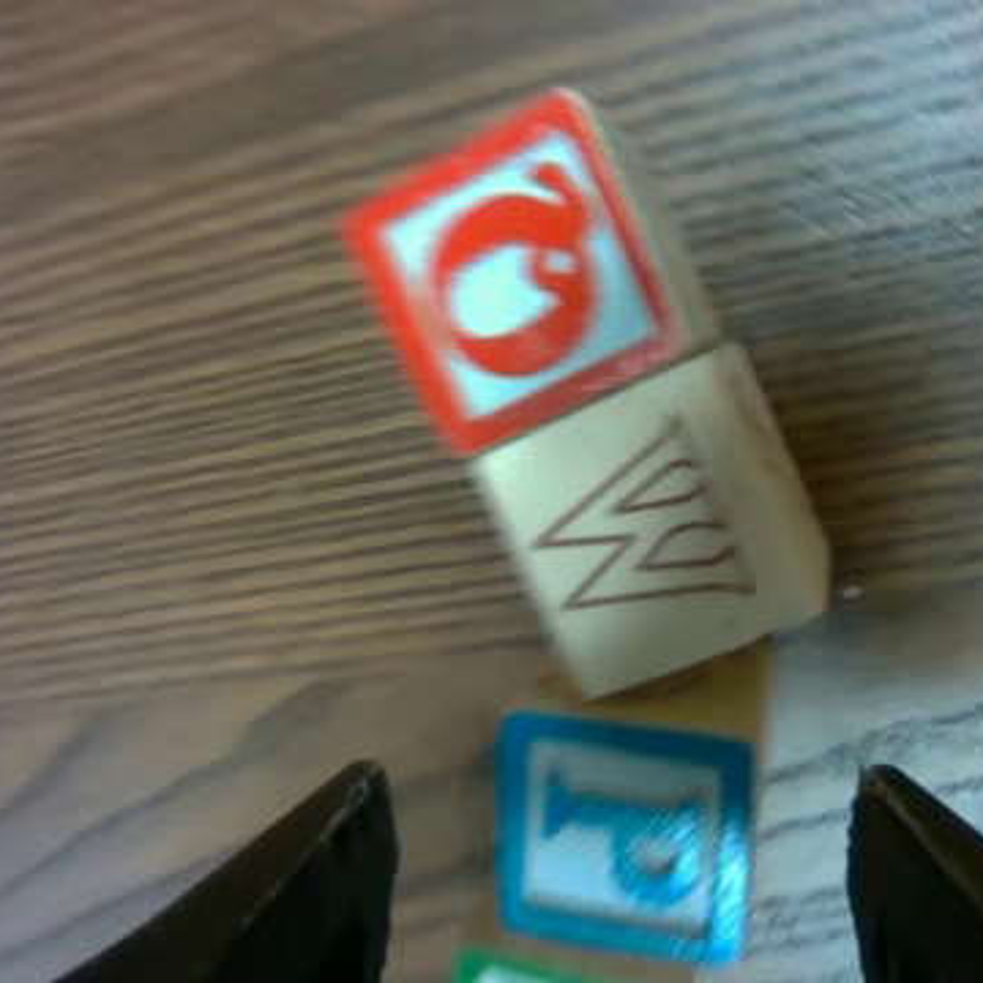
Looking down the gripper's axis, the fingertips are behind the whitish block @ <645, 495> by 1.4 centimetres.
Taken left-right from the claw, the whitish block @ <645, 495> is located 0.3 centimetres to the right.
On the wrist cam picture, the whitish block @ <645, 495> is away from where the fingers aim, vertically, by 3.1 centimetres up.
